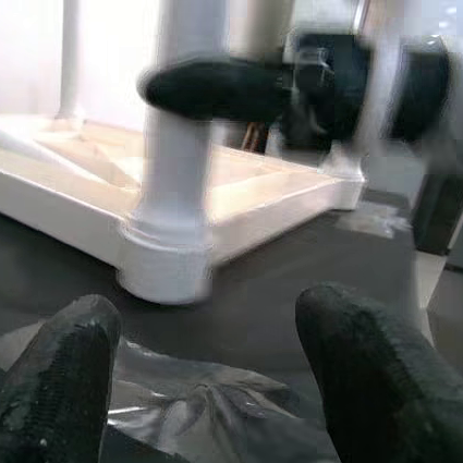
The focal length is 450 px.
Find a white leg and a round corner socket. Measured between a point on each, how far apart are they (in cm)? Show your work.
White leg: at (167, 250), depth ~ 24.8 cm
Round corner socket: at (167, 275), depth ~ 25.4 cm
Gap across the image ~ 1.4 cm
Depth gap = 25.4 - 24.8 = 0.6 cm
Distance = sqrt(gap across the image**2 + depth gap**2) = sqrt(1.4**2 + 0.6**2) = 1.5 cm
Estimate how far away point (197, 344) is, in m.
0.225
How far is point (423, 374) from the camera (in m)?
0.063
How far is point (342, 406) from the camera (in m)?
0.077
